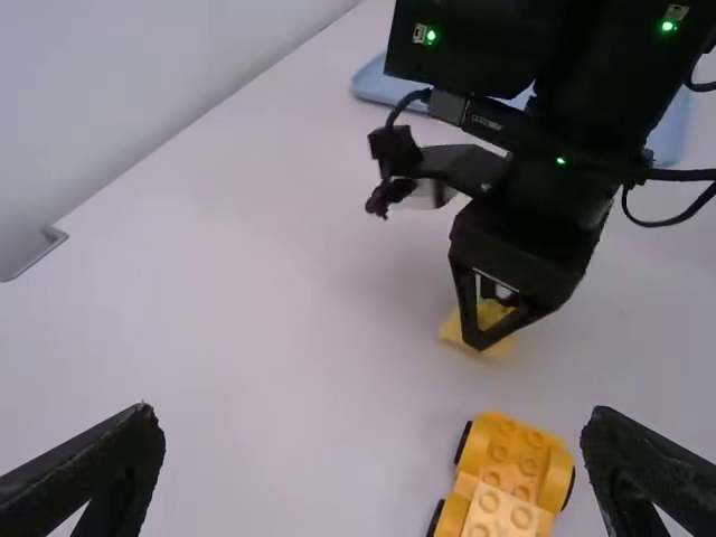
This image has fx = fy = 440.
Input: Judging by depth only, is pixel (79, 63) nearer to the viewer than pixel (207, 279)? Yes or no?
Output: no
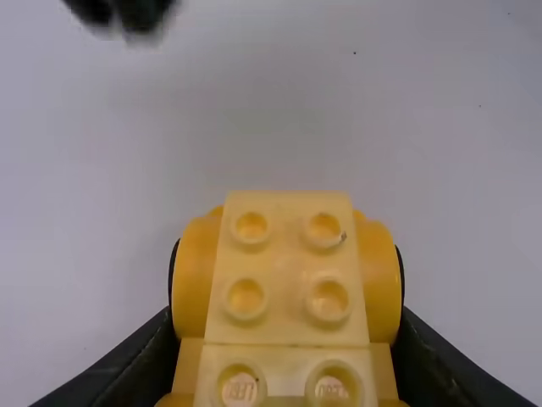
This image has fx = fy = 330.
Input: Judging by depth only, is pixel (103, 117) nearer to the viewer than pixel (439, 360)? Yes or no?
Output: no
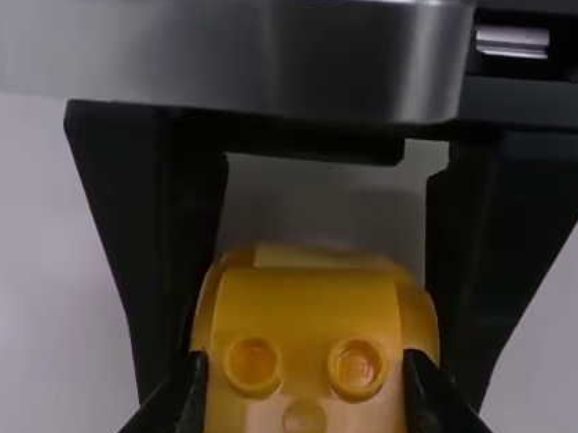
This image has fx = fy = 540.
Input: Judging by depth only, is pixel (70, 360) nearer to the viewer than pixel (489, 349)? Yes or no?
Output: no
